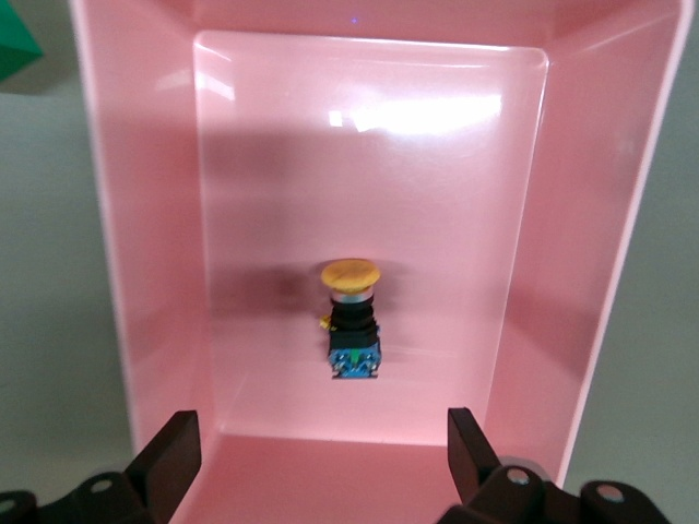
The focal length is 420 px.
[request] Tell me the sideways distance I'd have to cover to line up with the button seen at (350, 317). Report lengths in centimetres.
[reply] 1.1 to the right
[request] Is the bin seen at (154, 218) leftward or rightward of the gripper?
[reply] left
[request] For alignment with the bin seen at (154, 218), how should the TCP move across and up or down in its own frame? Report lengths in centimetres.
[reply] 10.2 to the left and 7.6 up
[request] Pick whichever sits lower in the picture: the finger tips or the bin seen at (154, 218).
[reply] the finger tips
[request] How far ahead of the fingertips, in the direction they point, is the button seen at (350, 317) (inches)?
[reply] 4.9
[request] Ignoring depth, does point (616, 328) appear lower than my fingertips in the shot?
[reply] no
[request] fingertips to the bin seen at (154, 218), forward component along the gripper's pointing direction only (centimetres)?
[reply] 8.8
